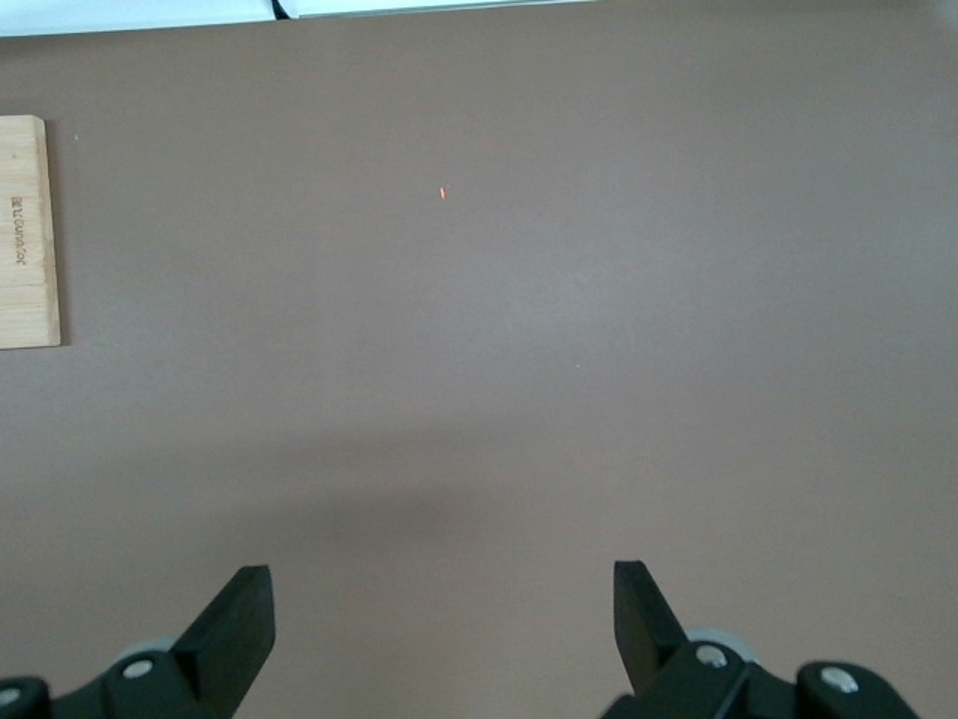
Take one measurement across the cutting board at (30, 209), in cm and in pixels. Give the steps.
Actual size ≈ 23.8 cm
Edges: (30, 116), (30, 348)
Size in the image = 348 - 116 = 232 px
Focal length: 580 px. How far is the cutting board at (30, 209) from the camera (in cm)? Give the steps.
Depth = focal length * actual size / size in the image = 580 * 23.8 / 232 = 59.5 cm
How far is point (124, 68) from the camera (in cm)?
60.6
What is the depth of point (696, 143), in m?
0.61
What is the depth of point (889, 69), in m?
0.61
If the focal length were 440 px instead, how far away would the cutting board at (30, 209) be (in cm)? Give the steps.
Depth = focal length * actual size / size in the image = 440 * 23.8 / 232 = 45.1 cm
